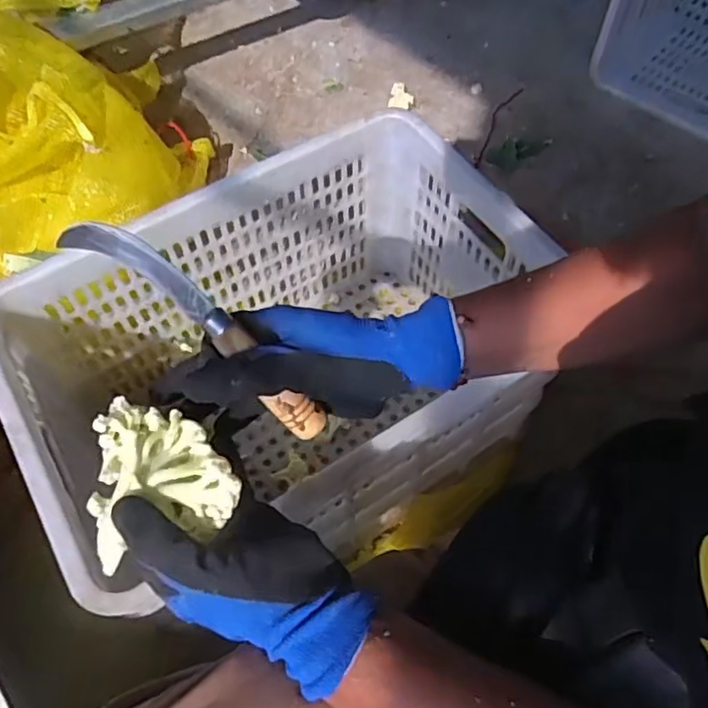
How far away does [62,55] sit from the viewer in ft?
3.056

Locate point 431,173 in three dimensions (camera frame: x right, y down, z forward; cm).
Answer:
(9.3, -21.7, 73.5)

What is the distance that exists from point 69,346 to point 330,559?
19.32 inches

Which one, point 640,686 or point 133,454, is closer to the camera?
point 640,686

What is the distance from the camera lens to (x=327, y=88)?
1187 mm

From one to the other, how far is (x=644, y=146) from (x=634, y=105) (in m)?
0.097

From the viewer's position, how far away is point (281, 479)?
1.597 feet

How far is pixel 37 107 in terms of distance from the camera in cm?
85.1

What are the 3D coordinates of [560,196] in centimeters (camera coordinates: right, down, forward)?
(35.2, -27.0, 104.6)

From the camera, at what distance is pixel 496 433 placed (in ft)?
2.533

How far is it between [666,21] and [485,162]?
1.508 feet

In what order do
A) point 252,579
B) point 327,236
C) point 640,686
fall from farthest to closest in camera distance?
point 327,236 > point 252,579 > point 640,686

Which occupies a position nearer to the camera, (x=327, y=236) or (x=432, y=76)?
(x=327, y=236)

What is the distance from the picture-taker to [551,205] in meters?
1.039

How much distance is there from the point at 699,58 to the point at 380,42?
0.608m

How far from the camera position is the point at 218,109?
119.7cm

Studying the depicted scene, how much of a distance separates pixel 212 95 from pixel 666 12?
0.872 meters

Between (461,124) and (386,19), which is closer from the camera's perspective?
(461,124)

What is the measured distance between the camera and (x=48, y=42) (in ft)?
3.057

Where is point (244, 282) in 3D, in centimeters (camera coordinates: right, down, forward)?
(-14.4, -9.4, 80.7)

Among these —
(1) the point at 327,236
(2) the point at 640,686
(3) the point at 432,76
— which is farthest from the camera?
(3) the point at 432,76

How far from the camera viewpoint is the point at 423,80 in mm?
1190

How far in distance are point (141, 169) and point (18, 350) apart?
0.382 meters
